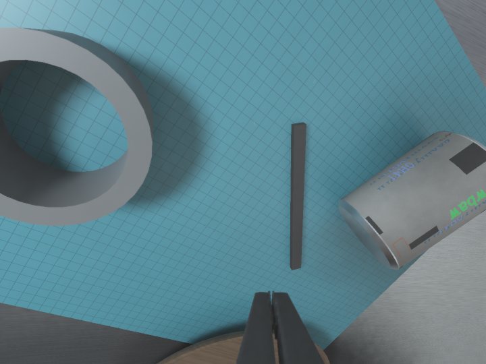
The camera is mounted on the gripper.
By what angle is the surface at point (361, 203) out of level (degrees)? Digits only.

88

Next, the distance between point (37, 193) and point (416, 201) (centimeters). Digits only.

25.7

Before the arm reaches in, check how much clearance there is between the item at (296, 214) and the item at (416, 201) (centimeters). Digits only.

3.3

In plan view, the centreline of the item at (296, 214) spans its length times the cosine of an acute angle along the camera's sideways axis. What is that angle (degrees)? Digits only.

86

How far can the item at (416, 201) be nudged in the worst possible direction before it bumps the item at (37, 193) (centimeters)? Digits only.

16.3

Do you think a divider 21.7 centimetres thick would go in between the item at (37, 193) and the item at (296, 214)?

No.

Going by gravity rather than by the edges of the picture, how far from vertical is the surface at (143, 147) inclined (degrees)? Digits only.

90

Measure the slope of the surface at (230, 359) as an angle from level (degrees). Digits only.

0

